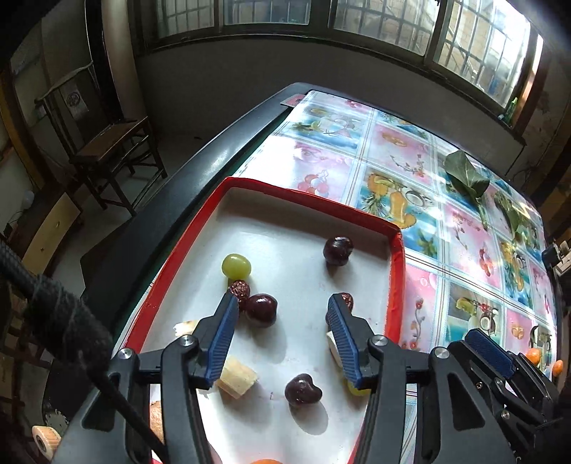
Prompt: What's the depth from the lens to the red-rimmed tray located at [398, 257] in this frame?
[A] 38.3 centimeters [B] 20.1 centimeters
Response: B

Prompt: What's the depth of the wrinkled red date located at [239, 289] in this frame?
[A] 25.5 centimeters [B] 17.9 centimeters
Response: B

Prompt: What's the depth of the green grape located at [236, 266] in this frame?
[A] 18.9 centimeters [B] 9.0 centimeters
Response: A

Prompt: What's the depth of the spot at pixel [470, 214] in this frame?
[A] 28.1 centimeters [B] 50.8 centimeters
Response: A

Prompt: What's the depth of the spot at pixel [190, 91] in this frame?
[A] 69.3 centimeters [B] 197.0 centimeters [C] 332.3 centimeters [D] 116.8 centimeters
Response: D

